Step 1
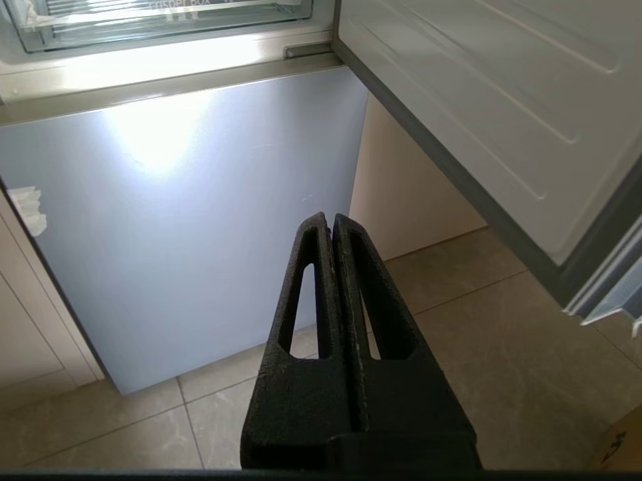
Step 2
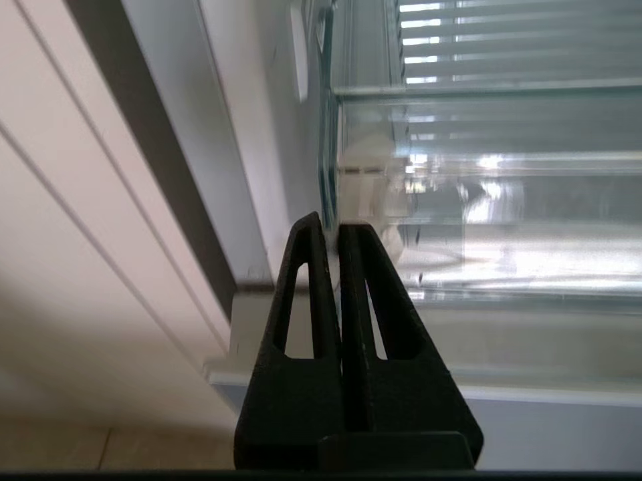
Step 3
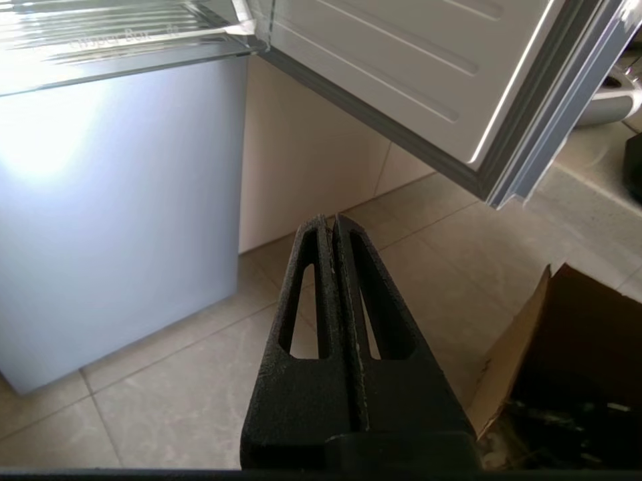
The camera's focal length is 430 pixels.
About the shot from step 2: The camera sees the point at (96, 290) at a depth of 39.2 centimetres.
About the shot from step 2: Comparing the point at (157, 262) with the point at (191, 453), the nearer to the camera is the point at (157, 262).
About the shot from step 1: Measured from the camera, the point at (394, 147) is 102.7 centimetres away.
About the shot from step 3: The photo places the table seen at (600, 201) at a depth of 50.0 centimetres.
